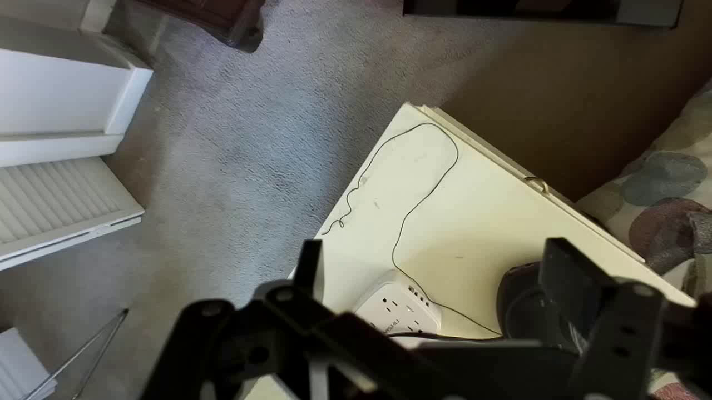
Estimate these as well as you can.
What is the true 3D distance from point (330,194) to point (688,48)? Give it in cm. 98.6 centimetres
Give me the direct distance from point (243,136) to the power block at pixel (402,311). Give it in cm. 94.8 centimetres
What's the range from the camera to the nightstand at pixel (484,222)? Give it in cm. 52.4 centimetres
